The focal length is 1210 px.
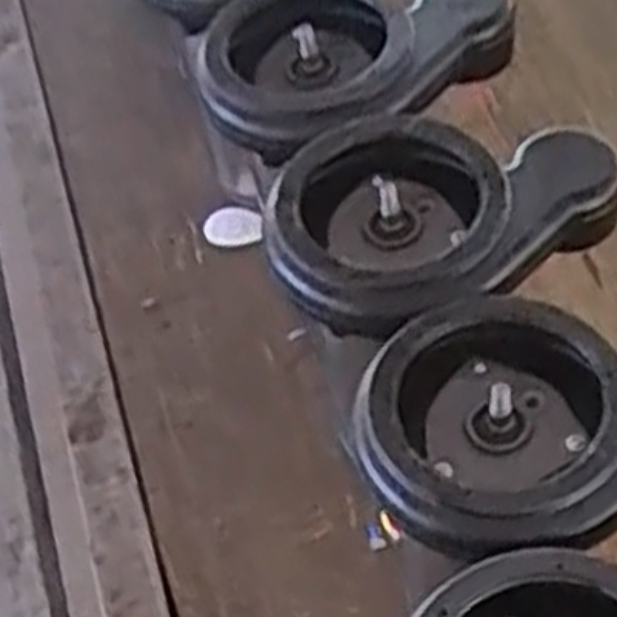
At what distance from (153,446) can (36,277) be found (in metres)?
0.181

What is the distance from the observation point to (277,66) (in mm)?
701

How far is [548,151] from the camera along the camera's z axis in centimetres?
59.9

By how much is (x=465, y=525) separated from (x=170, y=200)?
0.456 metres

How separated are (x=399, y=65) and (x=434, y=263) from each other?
0.485ft

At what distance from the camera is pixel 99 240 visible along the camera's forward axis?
0.867 meters

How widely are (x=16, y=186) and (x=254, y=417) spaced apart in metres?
0.271

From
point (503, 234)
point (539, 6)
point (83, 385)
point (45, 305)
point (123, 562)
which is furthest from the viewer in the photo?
point (539, 6)

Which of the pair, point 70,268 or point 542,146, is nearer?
point 542,146

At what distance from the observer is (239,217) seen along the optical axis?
832mm

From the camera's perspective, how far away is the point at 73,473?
2.399ft

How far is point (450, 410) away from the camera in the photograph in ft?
1.701

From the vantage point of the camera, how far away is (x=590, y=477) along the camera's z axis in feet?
1.535

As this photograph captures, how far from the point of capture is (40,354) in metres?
0.805

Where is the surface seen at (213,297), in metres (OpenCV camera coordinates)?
(-0.062, -0.006, 0.810)

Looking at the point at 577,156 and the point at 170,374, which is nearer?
the point at 577,156

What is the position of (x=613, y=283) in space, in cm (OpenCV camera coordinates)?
(20.1, -1.6, 79.0)

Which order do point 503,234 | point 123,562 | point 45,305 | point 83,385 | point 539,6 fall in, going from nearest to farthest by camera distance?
1. point 503,234
2. point 123,562
3. point 83,385
4. point 45,305
5. point 539,6

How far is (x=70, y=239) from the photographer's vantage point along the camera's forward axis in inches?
34.11

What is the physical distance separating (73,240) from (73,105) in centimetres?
17.8

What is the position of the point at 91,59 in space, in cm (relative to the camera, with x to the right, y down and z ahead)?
(-17.1, -19.6, 101.1)

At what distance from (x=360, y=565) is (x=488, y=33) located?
0.298m

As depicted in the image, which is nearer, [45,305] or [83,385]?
[83,385]
